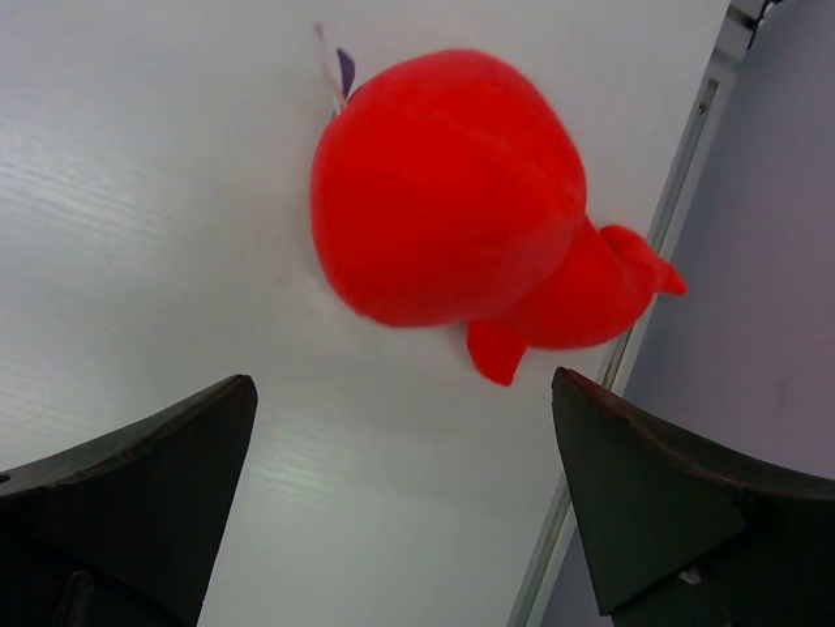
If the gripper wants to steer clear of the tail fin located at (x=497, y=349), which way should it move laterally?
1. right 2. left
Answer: 2
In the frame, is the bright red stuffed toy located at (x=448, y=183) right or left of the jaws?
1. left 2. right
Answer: 2
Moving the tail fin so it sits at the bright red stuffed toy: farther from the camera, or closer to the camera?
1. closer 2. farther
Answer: 1
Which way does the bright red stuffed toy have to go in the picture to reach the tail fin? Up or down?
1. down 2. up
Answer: 1
